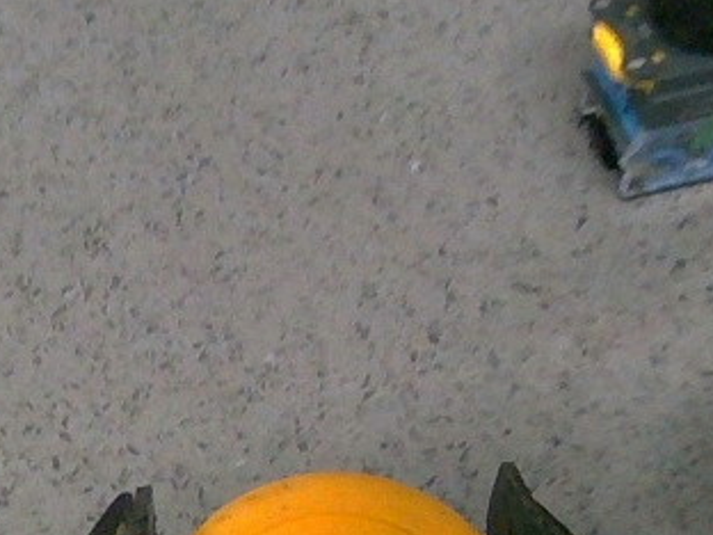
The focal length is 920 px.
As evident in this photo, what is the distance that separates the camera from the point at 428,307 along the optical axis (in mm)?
210

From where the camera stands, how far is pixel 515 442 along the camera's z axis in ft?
0.630

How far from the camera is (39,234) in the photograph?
0.227m

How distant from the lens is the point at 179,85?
25.3cm

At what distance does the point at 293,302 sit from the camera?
8.36 inches

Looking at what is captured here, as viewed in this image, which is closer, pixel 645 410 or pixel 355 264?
pixel 645 410

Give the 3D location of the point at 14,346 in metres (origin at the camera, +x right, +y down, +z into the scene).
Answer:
(-0.081, 0.019, 0.209)

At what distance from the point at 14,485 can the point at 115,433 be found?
25 mm

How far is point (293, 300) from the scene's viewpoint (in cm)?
21.3

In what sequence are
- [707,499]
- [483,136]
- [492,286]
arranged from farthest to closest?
[483,136] → [492,286] → [707,499]

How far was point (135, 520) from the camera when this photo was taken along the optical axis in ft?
0.281

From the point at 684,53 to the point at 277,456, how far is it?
11.6cm

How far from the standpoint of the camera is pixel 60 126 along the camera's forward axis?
0.248 m

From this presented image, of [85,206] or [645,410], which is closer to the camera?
[645,410]

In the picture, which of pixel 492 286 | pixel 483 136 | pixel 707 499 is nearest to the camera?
pixel 707 499

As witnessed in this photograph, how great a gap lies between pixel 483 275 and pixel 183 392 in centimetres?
7.3

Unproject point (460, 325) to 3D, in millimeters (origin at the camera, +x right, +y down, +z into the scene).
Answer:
(23, 13, 207)

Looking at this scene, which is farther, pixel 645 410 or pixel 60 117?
pixel 60 117

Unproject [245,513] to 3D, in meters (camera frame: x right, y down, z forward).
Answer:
(-0.011, 0.024, 0.086)

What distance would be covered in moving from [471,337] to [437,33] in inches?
3.76

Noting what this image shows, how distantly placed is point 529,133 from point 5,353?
139 millimetres

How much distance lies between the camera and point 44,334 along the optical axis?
210 millimetres

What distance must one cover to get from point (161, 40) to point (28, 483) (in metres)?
0.137
